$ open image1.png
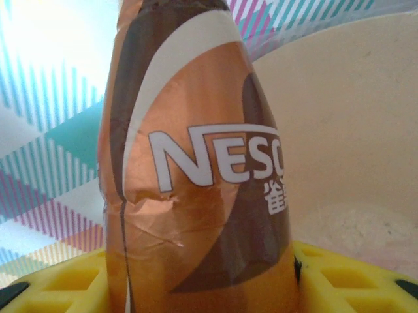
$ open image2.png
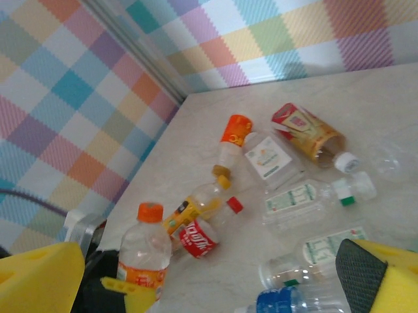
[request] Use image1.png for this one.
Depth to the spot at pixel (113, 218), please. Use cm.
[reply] 6.2
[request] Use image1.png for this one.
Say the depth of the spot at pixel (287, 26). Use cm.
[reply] 23.1
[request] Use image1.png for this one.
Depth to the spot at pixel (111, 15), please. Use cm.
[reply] 20.7
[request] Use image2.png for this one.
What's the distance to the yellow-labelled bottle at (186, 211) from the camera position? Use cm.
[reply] 51.0
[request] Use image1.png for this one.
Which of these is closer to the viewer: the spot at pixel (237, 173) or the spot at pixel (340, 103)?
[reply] spot at pixel (237, 173)
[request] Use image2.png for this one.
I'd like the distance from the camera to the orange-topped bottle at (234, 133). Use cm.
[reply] 56.9
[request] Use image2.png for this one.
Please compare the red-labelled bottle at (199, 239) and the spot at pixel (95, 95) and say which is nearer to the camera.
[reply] red-labelled bottle at (199, 239)
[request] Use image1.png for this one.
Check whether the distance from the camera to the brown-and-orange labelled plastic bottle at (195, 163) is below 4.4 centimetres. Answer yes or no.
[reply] No.
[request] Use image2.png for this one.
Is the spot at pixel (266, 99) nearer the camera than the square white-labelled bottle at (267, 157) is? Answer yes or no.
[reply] No.
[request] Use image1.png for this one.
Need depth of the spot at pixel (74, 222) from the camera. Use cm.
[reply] 40.7
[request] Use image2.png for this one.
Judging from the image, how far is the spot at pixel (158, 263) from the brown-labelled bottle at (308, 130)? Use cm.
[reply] 31.6
